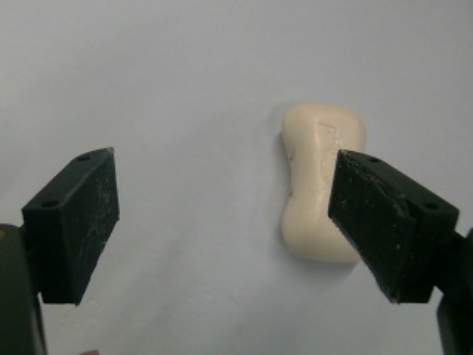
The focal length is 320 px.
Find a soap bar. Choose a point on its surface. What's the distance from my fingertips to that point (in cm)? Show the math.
Where the fingertips would meet: at (218, 163), depth ≈ 10.8 cm
Soap bar: at (322, 127), depth ≈ 17.7 cm
Forward = object depth - fingertip depth = 17.7 - 10.8 = 6.9 cm
Right of the fingertips ≈ 6.1 cm
Down from the fingertips ≈ -2.3 cm
Distance = sqrt(forward^2 + right^2 + down^2) = sqrt(6.9^2 + 6.1^2 + (-2.3)^2) = 9.5 cm
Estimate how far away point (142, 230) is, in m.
0.185
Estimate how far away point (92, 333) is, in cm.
16.7
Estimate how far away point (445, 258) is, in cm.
7.3
